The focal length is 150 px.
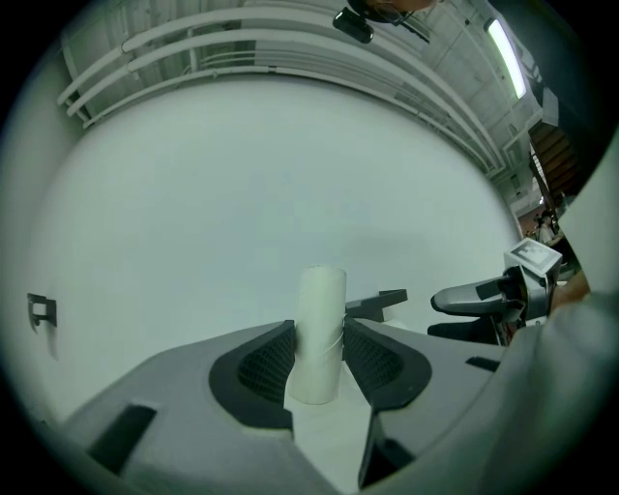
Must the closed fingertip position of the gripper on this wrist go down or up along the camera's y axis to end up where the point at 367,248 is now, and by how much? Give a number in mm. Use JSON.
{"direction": "up", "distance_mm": 48}

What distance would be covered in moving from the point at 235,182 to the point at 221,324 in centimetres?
33.4

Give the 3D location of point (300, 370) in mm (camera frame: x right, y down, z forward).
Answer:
(-10, 106, 103)

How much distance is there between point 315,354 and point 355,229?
0.312m

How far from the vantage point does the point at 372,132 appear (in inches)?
24.27

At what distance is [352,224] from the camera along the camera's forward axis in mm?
367

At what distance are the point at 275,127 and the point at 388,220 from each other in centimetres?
53.0

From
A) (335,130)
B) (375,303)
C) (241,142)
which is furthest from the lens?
(335,130)

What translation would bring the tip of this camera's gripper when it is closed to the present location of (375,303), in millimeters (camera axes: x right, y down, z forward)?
(99, 41, 114)

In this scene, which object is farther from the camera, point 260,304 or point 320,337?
point 260,304

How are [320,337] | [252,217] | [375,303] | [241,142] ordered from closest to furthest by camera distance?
[320,337] → [375,303] → [252,217] → [241,142]

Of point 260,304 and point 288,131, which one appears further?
point 288,131

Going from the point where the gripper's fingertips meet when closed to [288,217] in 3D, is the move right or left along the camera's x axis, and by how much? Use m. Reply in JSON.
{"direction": "left", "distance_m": 0.062}

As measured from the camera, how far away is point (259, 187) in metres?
0.347

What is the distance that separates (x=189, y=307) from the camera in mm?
225

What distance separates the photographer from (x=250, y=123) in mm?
439

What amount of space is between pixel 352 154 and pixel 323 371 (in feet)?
2.015

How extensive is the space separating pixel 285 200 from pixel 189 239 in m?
0.242

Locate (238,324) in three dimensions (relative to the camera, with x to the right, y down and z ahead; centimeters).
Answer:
(-13.8, 14.7, 24.1)

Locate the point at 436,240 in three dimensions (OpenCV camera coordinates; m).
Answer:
(0.449, -0.024, 0.430)

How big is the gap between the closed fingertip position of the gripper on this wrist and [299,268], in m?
0.196

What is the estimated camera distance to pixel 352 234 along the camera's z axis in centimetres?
35.7

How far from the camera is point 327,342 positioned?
0.105m

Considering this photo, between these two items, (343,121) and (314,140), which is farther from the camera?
(343,121)

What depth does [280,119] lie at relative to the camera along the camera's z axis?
48.2 centimetres

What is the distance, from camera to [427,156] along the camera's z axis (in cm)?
69.3
